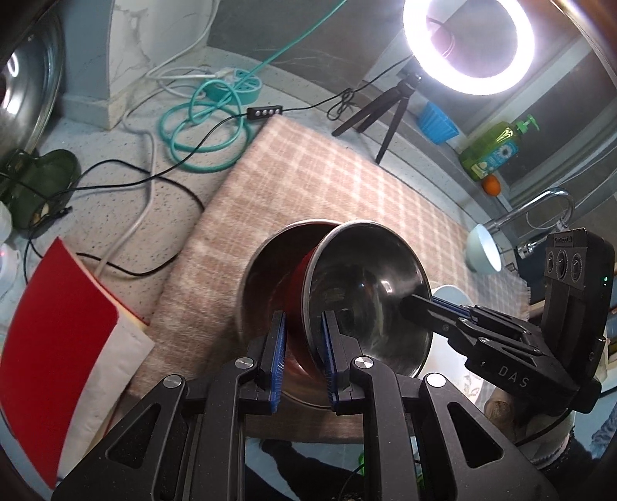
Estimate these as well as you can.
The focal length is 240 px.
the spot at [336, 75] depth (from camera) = 38 centimetres
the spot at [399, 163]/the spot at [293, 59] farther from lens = the spot at [399, 163]
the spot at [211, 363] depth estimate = 17 centimetres
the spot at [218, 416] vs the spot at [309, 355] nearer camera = the spot at [218, 416]
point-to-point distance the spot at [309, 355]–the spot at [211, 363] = 11 centimetres
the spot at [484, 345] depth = 9 centimetres
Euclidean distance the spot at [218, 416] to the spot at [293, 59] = 55 centimetres
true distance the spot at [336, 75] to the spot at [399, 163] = 25 centimetres
